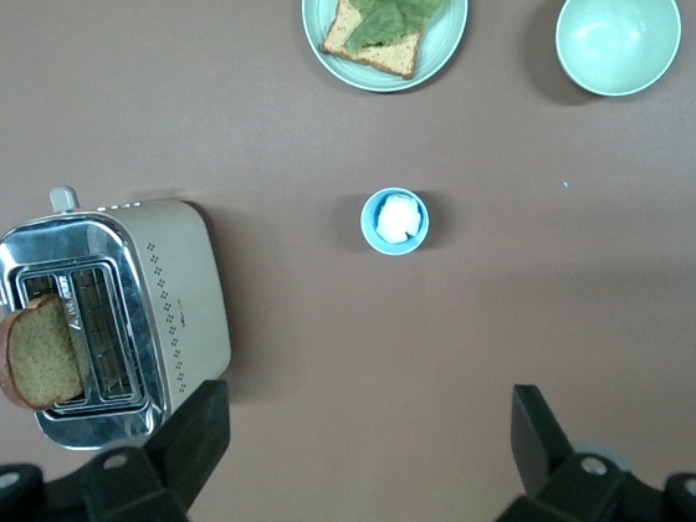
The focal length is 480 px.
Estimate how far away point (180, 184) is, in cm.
64.3
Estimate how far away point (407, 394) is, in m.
0.659
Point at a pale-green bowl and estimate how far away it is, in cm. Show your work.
Pixel: (619, 25)
Opposite edges: (556, 32), (680, 32)
Size in the image = 680 - 556 = 124 px
Physical size ≈ 13.5 cm
Depth = focal length × physical size / size in the image = 480 × 13.5 / 124 = 52.3 cm
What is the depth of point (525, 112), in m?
0.600
